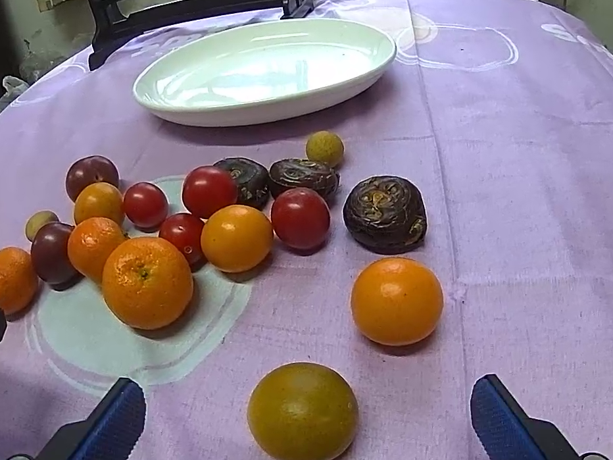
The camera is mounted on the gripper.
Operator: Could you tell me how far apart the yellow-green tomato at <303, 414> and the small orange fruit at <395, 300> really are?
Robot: ~0.058 m
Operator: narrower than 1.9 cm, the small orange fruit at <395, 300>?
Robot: nope
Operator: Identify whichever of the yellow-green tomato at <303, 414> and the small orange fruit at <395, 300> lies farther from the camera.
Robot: the small orange fruit
